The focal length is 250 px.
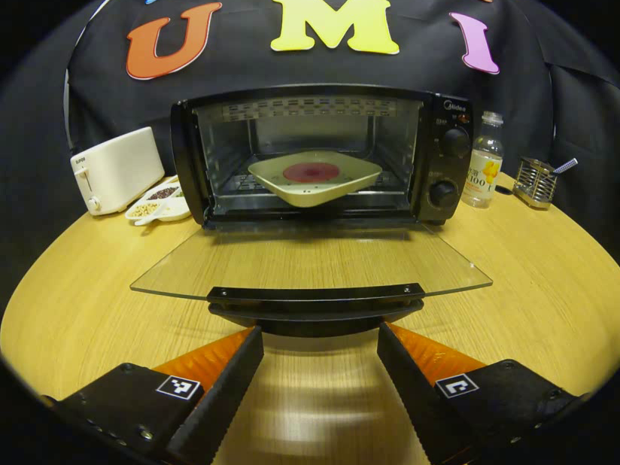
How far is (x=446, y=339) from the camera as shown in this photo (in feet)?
0.494

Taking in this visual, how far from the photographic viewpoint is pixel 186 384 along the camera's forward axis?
6.7cm

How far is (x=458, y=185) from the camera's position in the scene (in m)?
0.233

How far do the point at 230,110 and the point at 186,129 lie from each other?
0.054 meters

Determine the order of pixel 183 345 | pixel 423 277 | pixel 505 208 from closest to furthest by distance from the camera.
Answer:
1. pixel 183 345
2. pixel 423 277
3. pixel 505 208

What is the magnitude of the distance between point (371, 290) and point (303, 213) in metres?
0.161

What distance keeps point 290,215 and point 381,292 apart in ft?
0.555

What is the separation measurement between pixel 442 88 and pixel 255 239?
0.652 metres

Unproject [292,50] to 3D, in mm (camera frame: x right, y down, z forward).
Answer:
(-51, -502, 421)

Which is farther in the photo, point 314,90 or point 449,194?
point 449,194

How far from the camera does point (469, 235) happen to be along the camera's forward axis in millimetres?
267

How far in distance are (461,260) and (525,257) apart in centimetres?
10.9

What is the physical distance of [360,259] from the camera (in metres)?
0.248

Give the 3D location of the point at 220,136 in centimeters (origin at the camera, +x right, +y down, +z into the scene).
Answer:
(-12.2, -14.6, 28.5)

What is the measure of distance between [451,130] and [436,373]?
9.52 inches

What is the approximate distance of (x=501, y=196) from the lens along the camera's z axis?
36.7 centimetres

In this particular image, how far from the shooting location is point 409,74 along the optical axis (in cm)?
45.7

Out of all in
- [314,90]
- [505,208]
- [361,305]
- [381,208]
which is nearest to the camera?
[361,305]

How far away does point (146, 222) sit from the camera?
0.322m

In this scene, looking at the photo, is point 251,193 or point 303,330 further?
point 251,193

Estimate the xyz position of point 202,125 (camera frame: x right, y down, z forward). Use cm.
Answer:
(-12.3, -13.7, 22.8)

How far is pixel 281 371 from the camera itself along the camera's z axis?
0.479 ft
